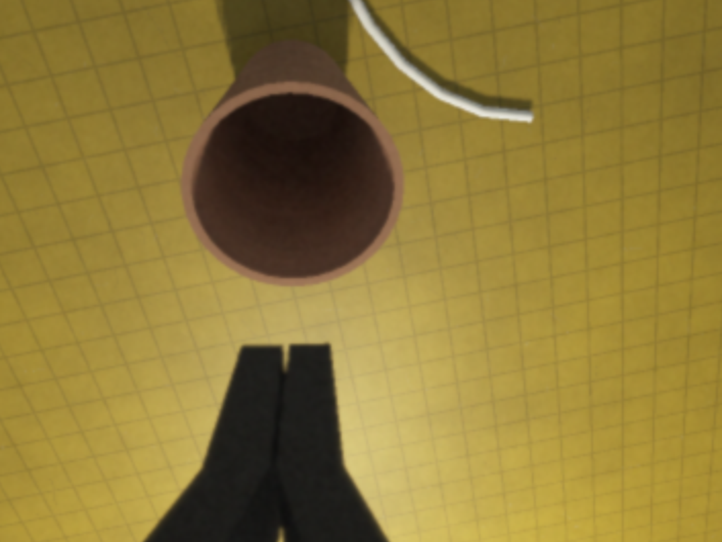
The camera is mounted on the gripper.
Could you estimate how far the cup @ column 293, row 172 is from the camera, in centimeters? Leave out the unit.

27.9

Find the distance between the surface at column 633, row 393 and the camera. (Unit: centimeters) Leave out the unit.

40.8

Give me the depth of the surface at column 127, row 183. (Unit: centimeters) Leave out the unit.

31.2

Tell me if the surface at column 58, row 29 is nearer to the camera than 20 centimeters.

no

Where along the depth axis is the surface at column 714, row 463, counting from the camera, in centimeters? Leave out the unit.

44.4

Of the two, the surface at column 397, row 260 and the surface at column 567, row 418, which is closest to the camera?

surface at column 397, row 260

